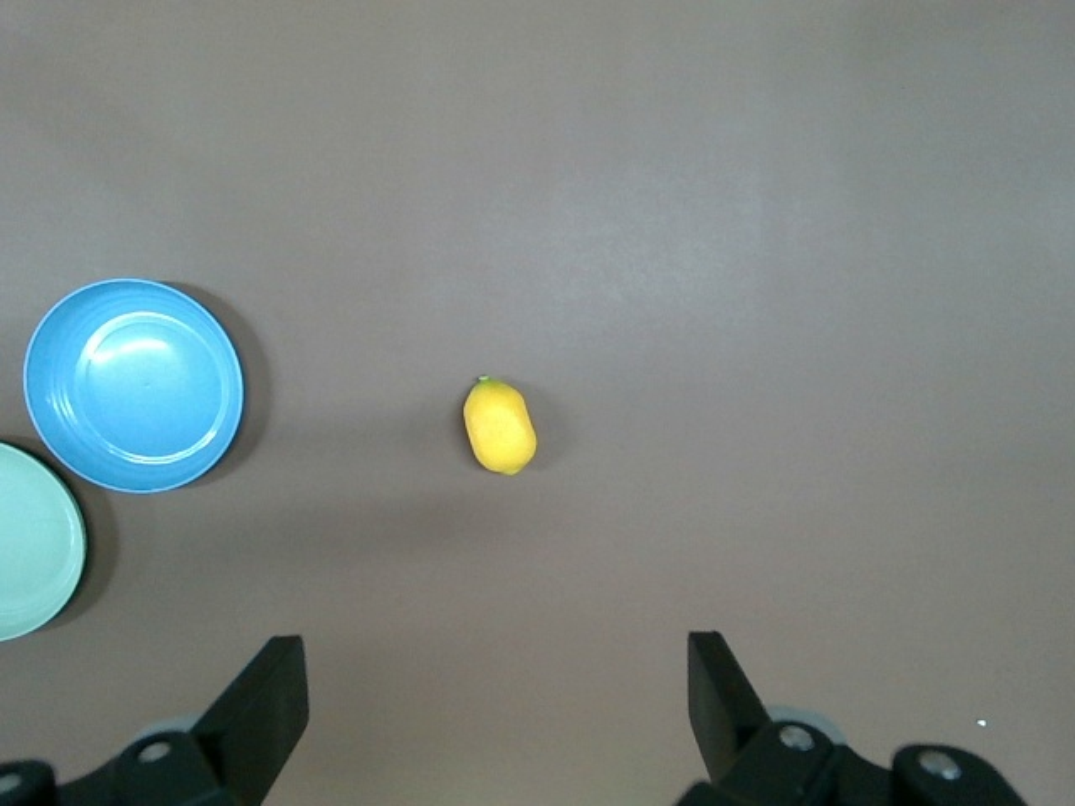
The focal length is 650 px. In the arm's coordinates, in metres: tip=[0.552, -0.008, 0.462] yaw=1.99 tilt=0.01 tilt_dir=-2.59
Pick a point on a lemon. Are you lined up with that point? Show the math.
Lemon: at (499, 425)
Spot straight below the gripper: (524, 421)
Error right in the picture ~ -0.022 m
Error up in the picture ~ -0.002 m
Picture right, in the arm's axes = (cos(yaw), sin(yaw)) = (cos(1.99), sin(1.99)) = (-0.407, 0.913)
Picture up, in the arm's axes = (-sin(yaw), cos(yaw)) = (-0.913, -0.407)
Move = error right * picture right + error up * picture up = -0.022 * (-0.407, 0.913) + (-0.002) * (-0.913, -0.407) = (0.011, -0.019) m
Goal = tip + move = (0.552, -0.008) + (0.011, -0.019) = (0.563, -0.027) m
Distance to move = sqrt(0.011**2 + (-0.019)**2) = 0.022 m
Lined up (within 0.02 m)? 0.022 >= 0.02, so no
